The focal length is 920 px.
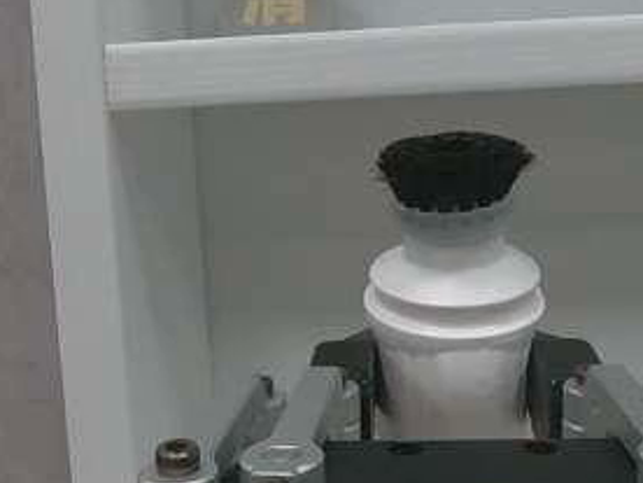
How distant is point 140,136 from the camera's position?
25.4cm

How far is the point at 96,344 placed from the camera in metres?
0.237

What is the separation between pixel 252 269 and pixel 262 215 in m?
0.019

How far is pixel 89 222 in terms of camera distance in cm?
23.0

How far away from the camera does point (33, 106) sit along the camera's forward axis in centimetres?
32.3

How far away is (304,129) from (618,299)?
0.123m

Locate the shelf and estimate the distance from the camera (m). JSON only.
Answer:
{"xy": [588, 50], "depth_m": 0.222}

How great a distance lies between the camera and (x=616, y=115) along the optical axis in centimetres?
30.1

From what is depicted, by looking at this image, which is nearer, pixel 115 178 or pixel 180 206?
pixel 115 178

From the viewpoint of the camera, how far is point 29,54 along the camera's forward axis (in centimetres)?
31.9

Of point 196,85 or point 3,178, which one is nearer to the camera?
point 196,85

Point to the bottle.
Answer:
[450, 290]

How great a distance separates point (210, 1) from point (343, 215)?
8.5 centimetres

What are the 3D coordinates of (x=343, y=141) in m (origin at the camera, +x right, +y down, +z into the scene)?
(0.008, -0.035, 0.311)

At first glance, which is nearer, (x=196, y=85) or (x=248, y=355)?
(x=196, y=85)

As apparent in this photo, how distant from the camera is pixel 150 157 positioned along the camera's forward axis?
26.4 centimetres

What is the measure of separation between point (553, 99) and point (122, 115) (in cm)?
14.6

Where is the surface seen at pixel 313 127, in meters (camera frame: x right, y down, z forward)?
(-0.002, -0.039, 0.312)

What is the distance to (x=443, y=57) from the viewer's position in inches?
8.90
